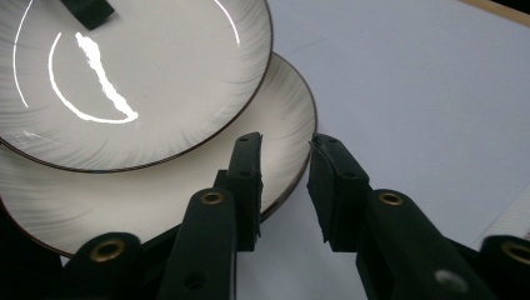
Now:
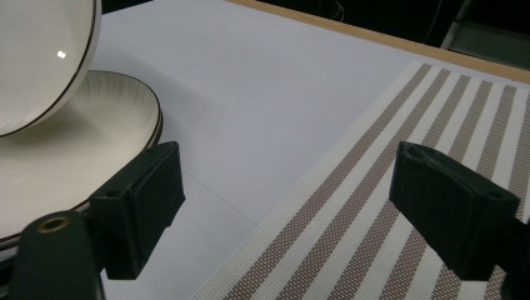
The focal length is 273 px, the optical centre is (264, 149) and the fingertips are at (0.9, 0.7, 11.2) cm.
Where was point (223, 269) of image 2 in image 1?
out of view
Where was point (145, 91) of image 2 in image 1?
[299, 87]
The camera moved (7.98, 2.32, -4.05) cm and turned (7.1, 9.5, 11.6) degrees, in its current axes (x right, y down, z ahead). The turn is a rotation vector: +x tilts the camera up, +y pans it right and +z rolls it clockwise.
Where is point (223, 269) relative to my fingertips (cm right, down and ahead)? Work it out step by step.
Match in image 1: out of view, so can't triangulate
Estimated depth ≈ 16.3 cm
Right of the camera = (x − centre x) × depth ÷ focal length = (223 − 264) × 16.3 ÷ 273 = -2.4 cm
Down from the camera = (y − centre y) × depth ÷ focal length = (269 − 149) × 16.3 ÷ 273 = 7.2 cm
From the fingertips = (right, down, depth) − fingertips = (-2.4, 7.2, 16.3) − (0.9, 0.7, 11.2) = (-3.3, 6.5, 5.1) cm
Would the fingertips close on that exact spot? no
